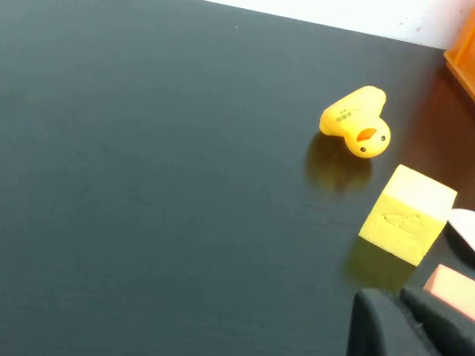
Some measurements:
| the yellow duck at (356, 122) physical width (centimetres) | 4 |
